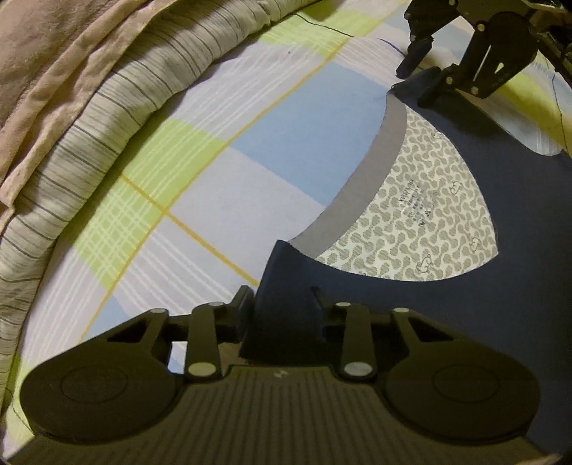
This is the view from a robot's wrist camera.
(1) Report the depth value at the point at [136, 71].
Solution: Relative to the camera, the point at [136, 71] sits at a depth of 15.6 cm.
(2) Does the camera see the point at [321, 370] at a greater distance than the point at [168, 340]?
Solution: nope
(3) Estimate, in the real 3D scene, the distance from the point at [144, 195] to the point at [214, 226].
Solution: The direct distance between the point at [144, 195] and the point at [214, 226] works out to 6.5 cm.
(4) Give an estimate of the distance between the point at [168, 340] and the point at [321, 370].
Solution: Measured point to point, the point at [168, 340] and the point at [321, 370] are 5.5 cm apart.
